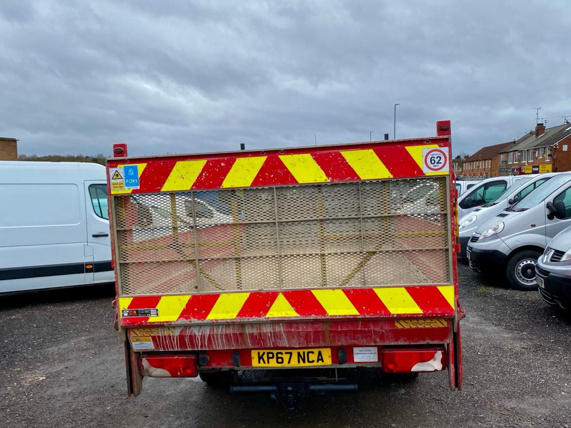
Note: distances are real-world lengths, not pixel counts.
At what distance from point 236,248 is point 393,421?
1.97 m

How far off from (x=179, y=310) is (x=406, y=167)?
1740 millimetres

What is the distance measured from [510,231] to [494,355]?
3.59 m

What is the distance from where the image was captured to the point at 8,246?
8.22 metres

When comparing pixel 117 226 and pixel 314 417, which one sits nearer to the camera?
pixel 117 226

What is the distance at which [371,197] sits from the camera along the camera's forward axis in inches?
123

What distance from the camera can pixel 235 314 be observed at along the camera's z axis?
3.23 metres

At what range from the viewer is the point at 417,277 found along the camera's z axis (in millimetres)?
3159

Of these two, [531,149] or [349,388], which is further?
[531,149]

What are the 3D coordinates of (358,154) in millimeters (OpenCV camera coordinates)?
(454, -372, 3087)

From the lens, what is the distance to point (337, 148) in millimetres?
3095

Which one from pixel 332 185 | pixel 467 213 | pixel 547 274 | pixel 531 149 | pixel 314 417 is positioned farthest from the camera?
pixel 531 149

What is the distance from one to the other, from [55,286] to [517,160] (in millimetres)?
69686

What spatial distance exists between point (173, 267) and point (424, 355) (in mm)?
1775

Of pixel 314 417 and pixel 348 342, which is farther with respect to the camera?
pixel 314 417

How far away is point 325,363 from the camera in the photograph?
11.0ft

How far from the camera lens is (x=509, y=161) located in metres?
70.9

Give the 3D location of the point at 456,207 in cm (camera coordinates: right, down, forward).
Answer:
(106, -4, 303)

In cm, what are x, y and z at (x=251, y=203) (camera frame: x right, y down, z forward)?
(-22, -7, 319)

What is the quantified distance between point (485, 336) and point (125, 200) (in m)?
4.72

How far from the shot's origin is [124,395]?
4.66m

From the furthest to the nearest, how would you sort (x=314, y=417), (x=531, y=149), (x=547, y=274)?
(x=531, y=149) > (x=547, y=274) > (x=314, y=417)

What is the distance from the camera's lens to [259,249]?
3.23m
